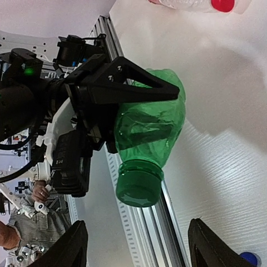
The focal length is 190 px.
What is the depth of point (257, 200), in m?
0.181
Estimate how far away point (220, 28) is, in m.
0.232
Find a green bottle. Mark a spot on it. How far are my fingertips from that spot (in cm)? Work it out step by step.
Where the fingertips would meet: at (137, 230), depth ~ 9.3 cm
Green bottle: at (151, 128), depth ~ 15.0 cm
Ahead = object depth - fingertip depth = 15.0 - 9.3 = 5.7 cm
Right of the fingertips ~ 1.1 cm
Down from the fingertips ~ -5.6 cm
Total distance = sqrt(ahead**2 + right**2 + down**2) = sqrt(5.7**2 + 1.1**2 + (-5.6)**2) = 8.1 cm
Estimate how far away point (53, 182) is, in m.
0.134
